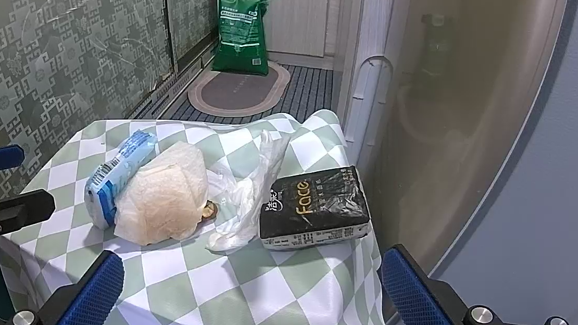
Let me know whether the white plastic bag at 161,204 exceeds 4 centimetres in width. yes
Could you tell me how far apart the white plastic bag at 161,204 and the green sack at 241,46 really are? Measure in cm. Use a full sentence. Between the white plastic bag at 161,204 and the green sack at 241,46, the distance is 130.4 centimetres.
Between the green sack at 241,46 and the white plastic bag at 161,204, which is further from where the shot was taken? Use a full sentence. Of the white plastic bag at 161,204 and the green sack at 241,46, the more remote from the camera is the green sack.
